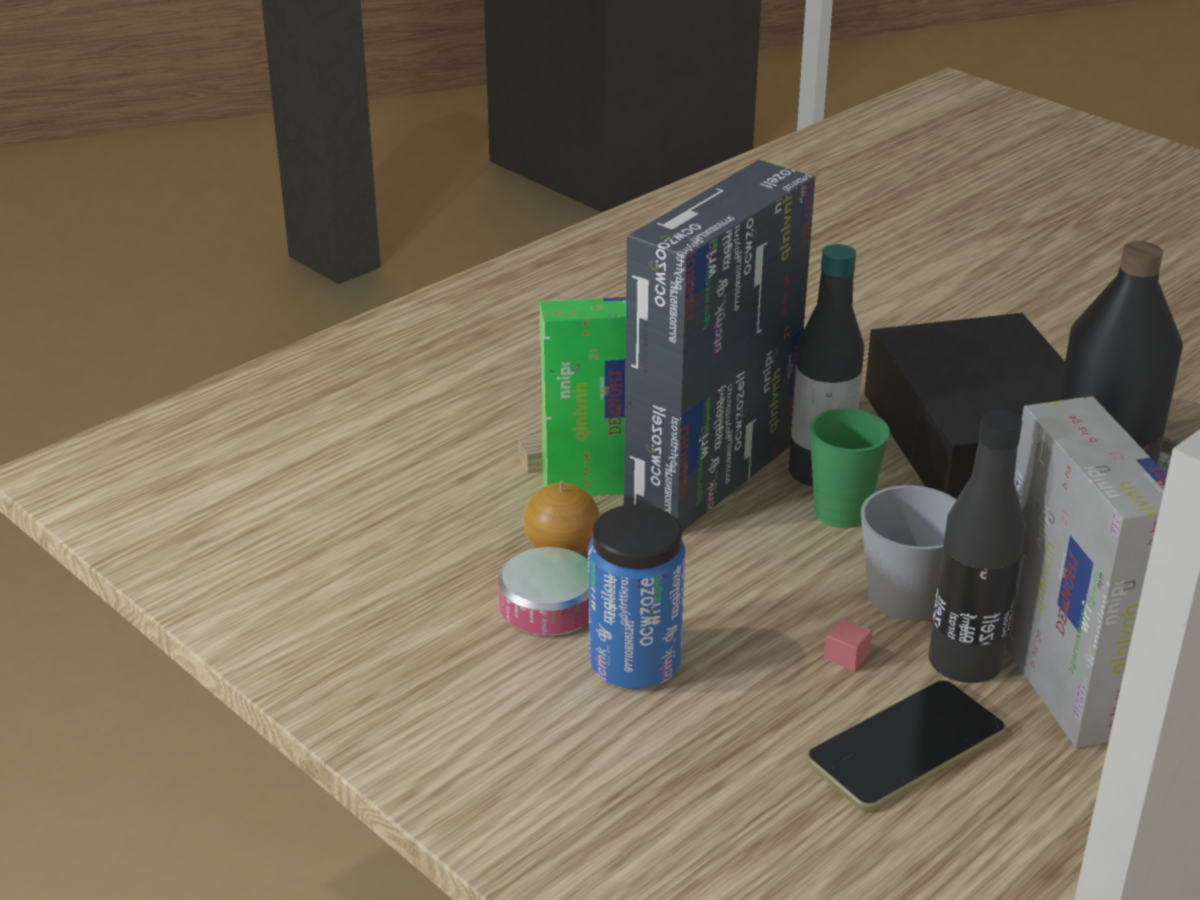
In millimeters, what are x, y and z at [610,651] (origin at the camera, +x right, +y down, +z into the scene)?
(8, 159, 1376)

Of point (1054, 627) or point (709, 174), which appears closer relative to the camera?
point (1054, 627)

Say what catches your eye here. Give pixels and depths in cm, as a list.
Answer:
- cup [901, 566]: 143.1 cm
- box [1080, 559]: 129.1 cm

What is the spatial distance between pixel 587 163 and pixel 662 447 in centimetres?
224.1

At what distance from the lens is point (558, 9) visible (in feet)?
11.699

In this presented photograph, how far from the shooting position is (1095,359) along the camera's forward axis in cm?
137.8

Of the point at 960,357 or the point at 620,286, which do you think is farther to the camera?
the point at 620,286

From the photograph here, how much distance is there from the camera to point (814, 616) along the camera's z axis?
1475 millimetres

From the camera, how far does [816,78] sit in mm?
3427

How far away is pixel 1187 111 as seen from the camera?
419.0 centimetres

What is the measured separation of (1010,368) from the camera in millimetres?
1667

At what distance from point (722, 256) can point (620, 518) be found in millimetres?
253

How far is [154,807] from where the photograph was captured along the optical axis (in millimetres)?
2256

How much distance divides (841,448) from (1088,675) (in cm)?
31.8

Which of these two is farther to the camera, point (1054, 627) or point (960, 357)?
point (960, 357)

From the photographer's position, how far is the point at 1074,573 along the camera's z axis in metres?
1.303

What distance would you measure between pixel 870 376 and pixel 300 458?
0.568 m

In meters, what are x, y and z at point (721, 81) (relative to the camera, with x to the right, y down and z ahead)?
(0.264, -0.801, 3.799)
